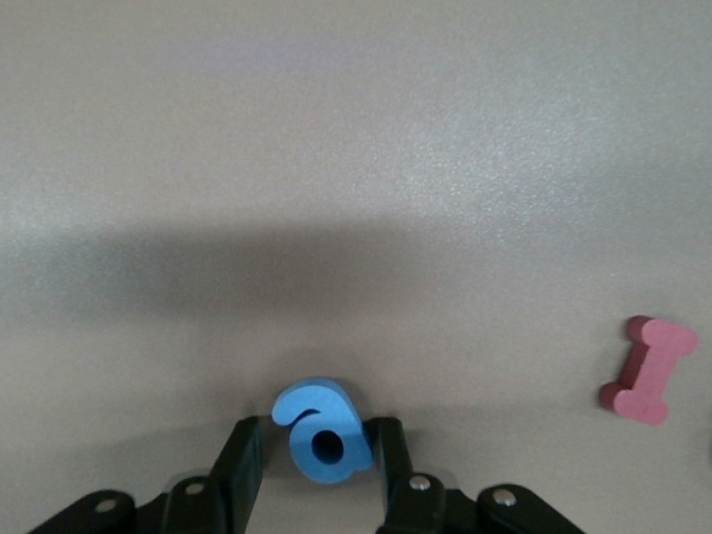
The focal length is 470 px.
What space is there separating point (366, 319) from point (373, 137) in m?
0.057

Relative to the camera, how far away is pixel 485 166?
5.76 inches

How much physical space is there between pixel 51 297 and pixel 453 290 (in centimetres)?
12.9

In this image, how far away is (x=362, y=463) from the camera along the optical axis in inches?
5.81

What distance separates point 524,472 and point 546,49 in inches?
5.27

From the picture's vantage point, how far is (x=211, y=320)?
0.493 feet

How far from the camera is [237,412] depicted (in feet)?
0.502

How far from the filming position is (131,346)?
0.151m

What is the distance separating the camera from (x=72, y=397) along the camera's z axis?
0.153 metres

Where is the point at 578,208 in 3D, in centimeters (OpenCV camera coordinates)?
(6.9, -1.8, 14.7)

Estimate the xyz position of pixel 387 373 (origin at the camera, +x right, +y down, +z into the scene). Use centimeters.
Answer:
(1.0, 3.4, 15.2)

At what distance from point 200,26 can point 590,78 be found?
0.392ft

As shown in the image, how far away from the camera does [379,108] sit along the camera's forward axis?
0.145m

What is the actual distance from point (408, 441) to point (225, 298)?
75mm

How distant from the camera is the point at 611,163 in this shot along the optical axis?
14.6 centimetres

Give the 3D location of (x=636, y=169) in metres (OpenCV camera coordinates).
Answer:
(0.087, -0.030, 0.146)

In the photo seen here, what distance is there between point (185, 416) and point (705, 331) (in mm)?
170

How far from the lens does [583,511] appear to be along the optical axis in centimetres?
15.6
